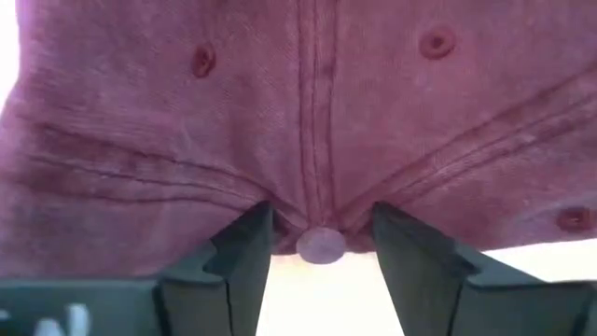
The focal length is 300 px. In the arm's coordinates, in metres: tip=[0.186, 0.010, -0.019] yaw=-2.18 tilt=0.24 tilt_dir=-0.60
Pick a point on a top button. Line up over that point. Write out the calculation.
Top button: at (321, 245)
Spot straight below the gripper: (326, 219)
Offset right in the image ≈ -0.001 m
Offset up in the image ≈ -0.011 m
Image right, in the arm's axes = (cos(yaw), sin(yaw)) = (cos(-2.18), sin(-2.18)) = (-0.572, -0.820)
Image up, in the arm's axes = (-sin(yaw), cos(yaw)) = (0.820, -0.572)
Move = offset right × image right + offset up × image up = -0.001 × (-0.572, -0.820) + (-0.011) × (0.820, -0.572) = (-0.008, 0.007) m
New position = tip + move = (0.186, 0.010) + (-0.008, 0.007) = (0.178, 0.017) m
Distance to move = √((-0.008)² + 0.007²) = 0.011 m
Already lined up (within 0.02 m)? 0.011 < 0.02, so yes
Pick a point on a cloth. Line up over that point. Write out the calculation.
Cloth: at (187, 182)
Spot straight below the gripper: (326, 219)
Offset right in the image ≈ -0.050 m
Offset up in the image ≈ 0.013 m
Image right, in the arm's axes = (cos(yaw), sin(yaw)) = (cos(-2.18), sin(-2.18)) = (-0.572, -0.820)
Image up, in the arm's axes = (-sin(yaw), cos(yaw)) = (0.820, -0.572)
Move = offset right × image right + offset up × image up = -0.050 × (-0.572, -0.820) + 0.013 × (0.820, -0.572) = (0.039, 0.034) m
New position = tip + move = (0.186, 0.010) + (0.039, 0.034) = (0.225, 0.044) m
Distance to move = √(0.039² + 0.034²) = 0.052 m
Already lined up (within 0.02 m)? 0.052 ≥ 0.02, so no
